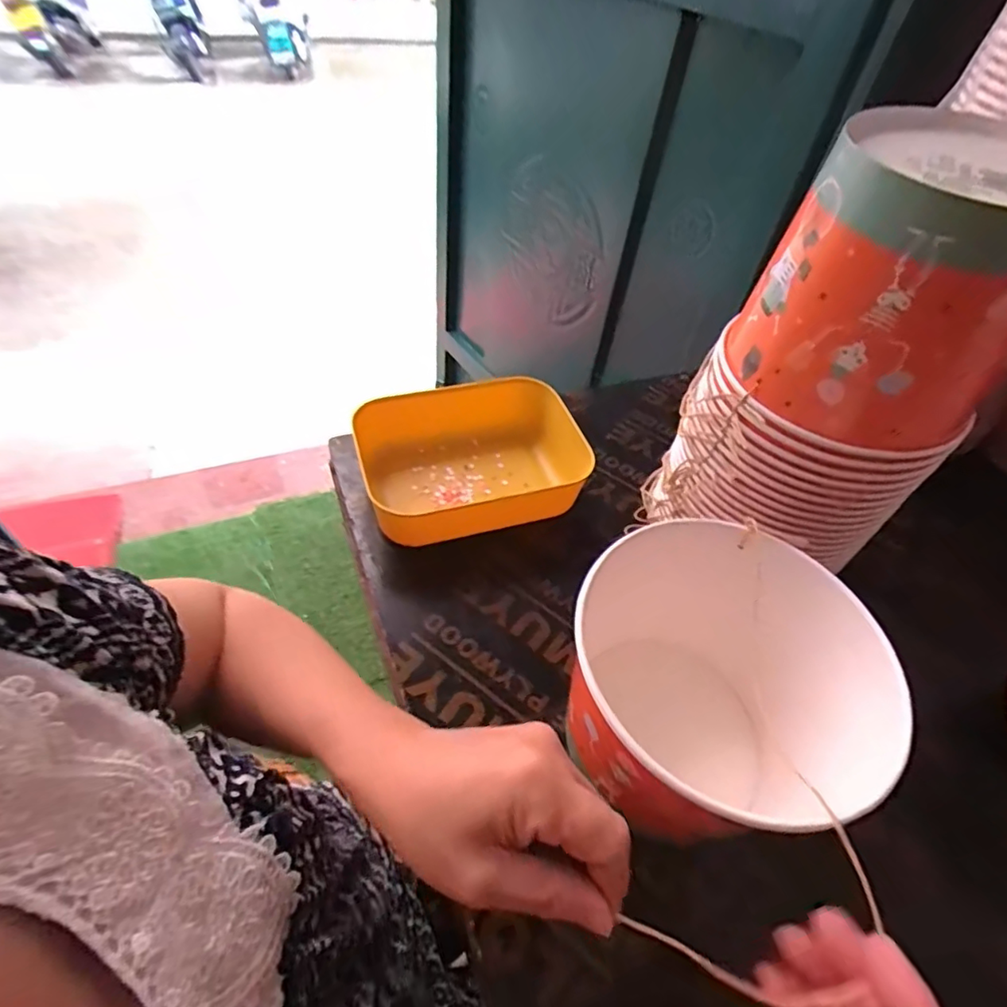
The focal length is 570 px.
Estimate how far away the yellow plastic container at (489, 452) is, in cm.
50.0
